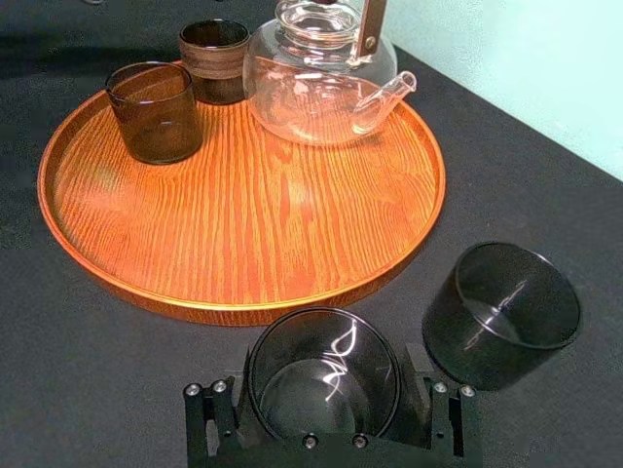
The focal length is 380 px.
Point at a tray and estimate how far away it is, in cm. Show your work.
Pixel: (273, 214)
Edges: (40, 201), (438, 214)
Span in the image = √((438 - 40)² + (214 - 201)²) = 398 px
Actual span ≈ 28.7 cm
Depth = focal length · actual span / span in the image = 380 · 28.7 / 398 = 27.4 cm
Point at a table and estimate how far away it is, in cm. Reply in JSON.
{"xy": [546, 194], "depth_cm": 33.6}
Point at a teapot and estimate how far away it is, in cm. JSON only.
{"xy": [316, 89], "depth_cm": 31.1}
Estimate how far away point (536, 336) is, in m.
0.222
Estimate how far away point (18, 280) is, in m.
0.246
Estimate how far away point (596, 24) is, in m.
0.337
